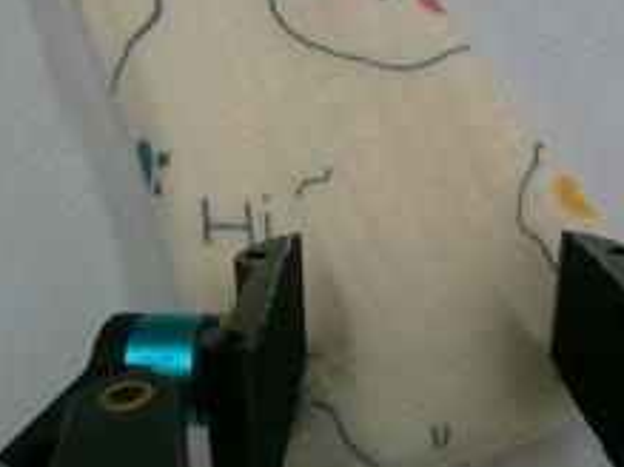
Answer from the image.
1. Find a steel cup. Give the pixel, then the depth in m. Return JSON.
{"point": null, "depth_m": null}
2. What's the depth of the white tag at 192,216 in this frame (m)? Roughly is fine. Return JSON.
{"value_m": null}
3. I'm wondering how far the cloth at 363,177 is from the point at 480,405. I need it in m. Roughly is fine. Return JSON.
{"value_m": 0.05}
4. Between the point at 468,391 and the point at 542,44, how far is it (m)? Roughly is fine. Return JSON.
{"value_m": 0.09}
